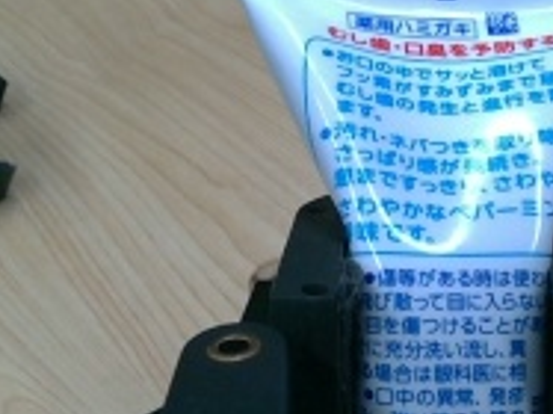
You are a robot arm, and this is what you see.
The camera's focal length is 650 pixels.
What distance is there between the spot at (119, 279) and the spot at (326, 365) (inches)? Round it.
approx. 10in
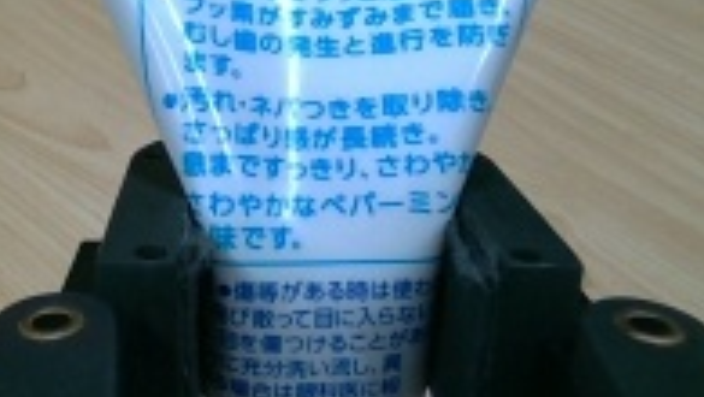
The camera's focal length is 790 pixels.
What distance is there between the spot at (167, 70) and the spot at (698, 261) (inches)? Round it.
approx. 9in
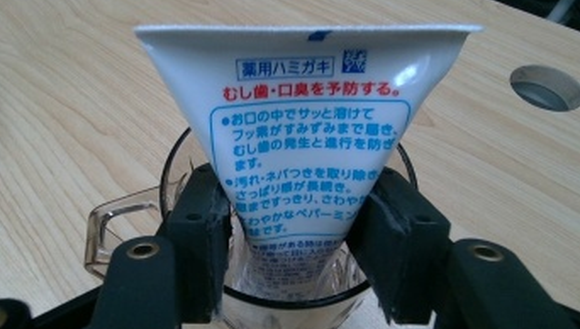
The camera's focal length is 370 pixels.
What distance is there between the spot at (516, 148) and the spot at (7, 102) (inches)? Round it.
approx. 14in
